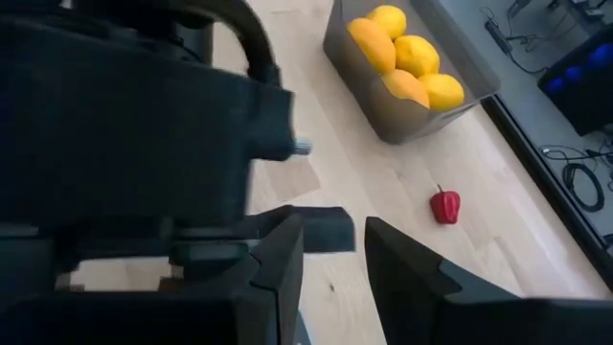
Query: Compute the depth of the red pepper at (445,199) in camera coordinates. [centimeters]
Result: I'd estimate 34 centimeters.
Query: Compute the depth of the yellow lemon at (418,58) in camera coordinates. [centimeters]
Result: I'd estimate 39 centimeters.
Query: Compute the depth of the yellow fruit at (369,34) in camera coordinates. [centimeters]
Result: I'd estimate 36 centimeters.
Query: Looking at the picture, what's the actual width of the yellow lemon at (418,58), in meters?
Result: Probably around 0.05 meters.
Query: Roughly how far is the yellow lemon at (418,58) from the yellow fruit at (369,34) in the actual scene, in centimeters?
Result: 7 centimeters
